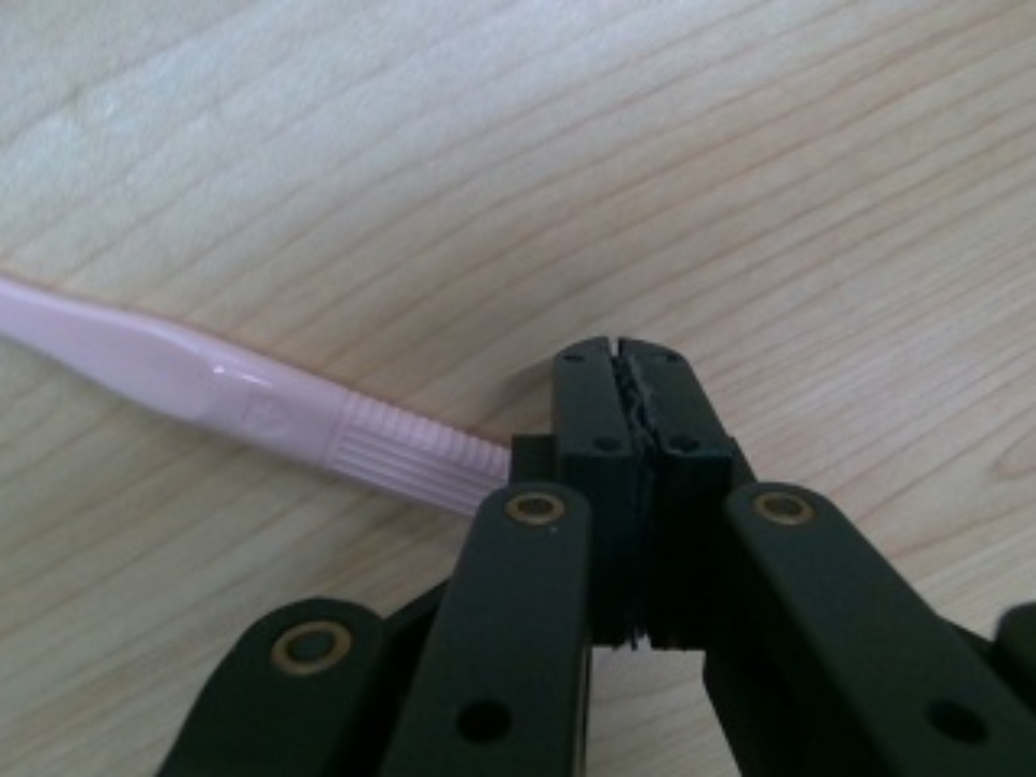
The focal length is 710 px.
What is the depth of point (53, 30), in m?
0.086
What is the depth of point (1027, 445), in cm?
13.1
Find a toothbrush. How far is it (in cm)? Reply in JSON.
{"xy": [163, 364], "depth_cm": 9.6}
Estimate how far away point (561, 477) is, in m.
0.078
